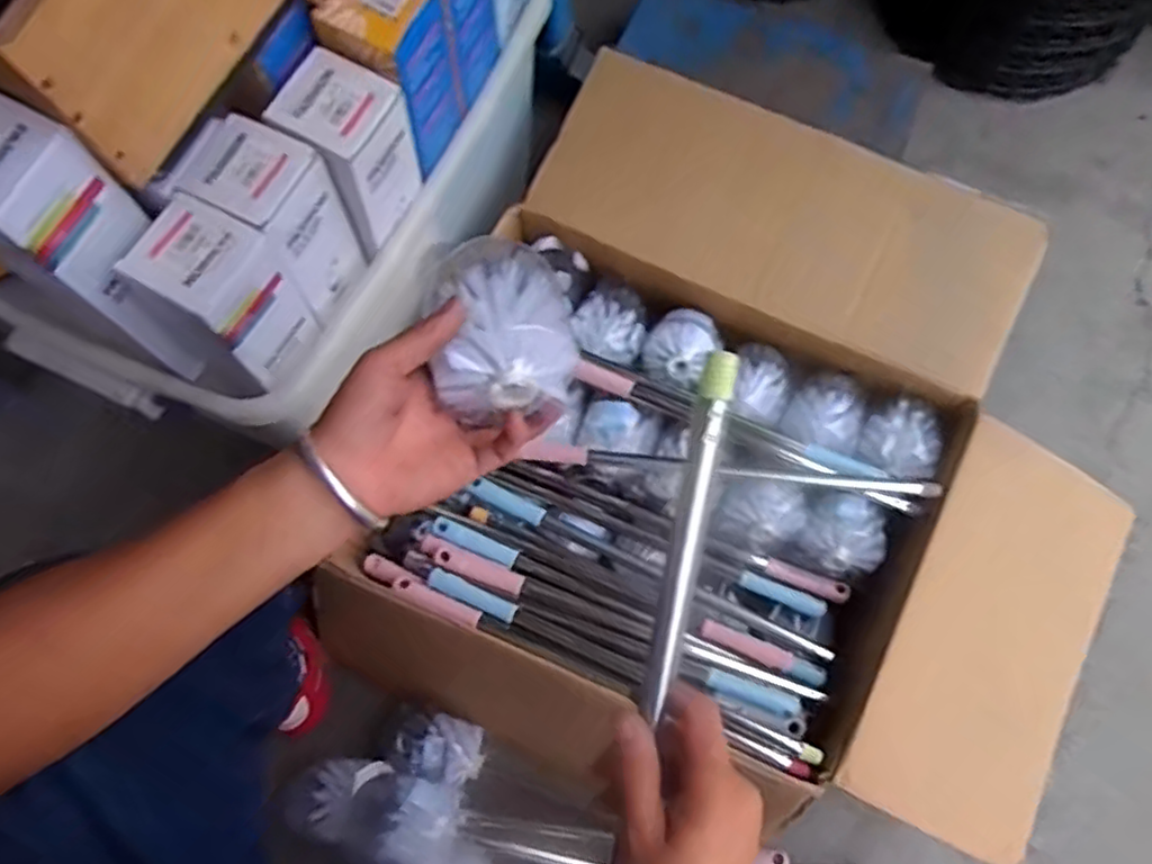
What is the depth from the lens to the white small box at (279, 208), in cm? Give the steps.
Edges: (201, 131), (361, 276)
Real span parallel to the image plane ≈ 18.3 cm
Span in pixels = √((361 - 201)² + (276 - 131)²) = 216 px
Focal length ≈ 750 px
Distance from the camera = focal length · real span / span in pixels = 750 · 18.3 / 216 = 63.5 cm
